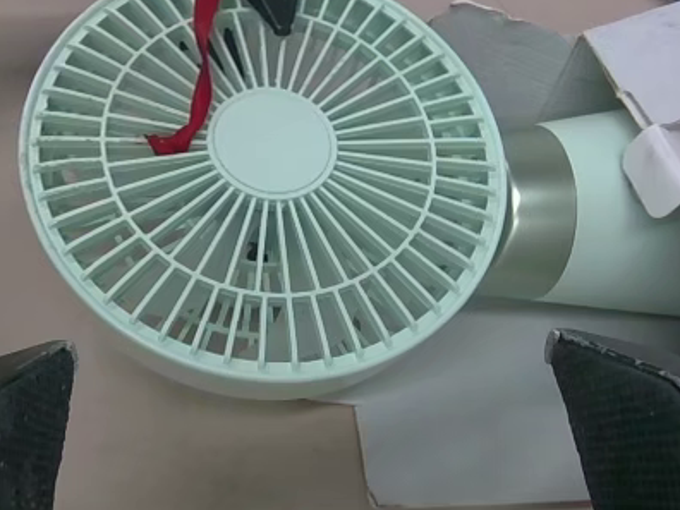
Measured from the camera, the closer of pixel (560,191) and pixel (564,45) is pixel (560,191).
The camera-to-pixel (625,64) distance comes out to 9.4 inches.
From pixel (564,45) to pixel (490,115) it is 3.4 inches.
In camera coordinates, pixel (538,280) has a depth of 9.8 inches.
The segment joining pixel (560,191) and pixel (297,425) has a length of 4.6 inches.
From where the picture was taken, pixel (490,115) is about 8.6 inches away.
